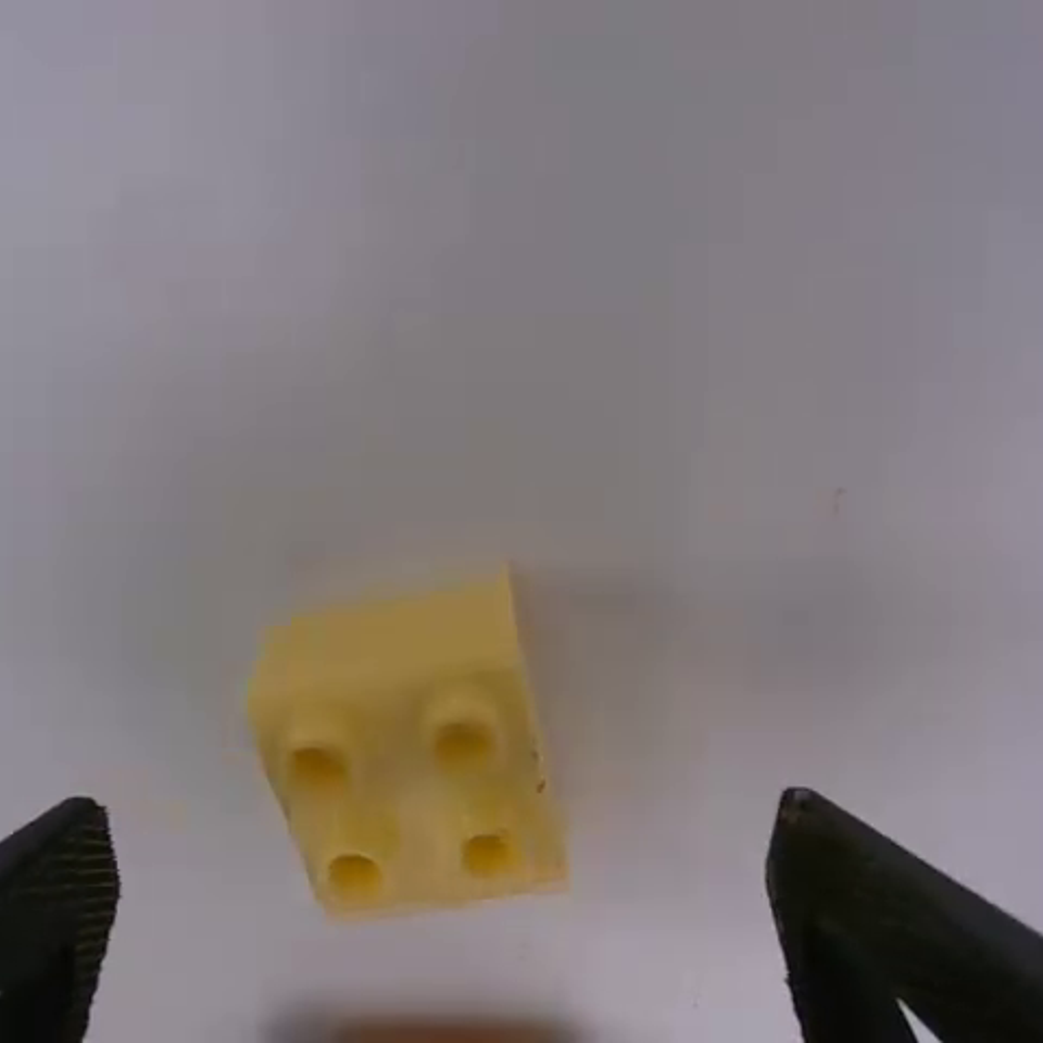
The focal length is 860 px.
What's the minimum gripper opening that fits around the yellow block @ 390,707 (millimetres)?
roughly 30 mm

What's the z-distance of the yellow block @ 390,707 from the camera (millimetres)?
roughly 90 mm

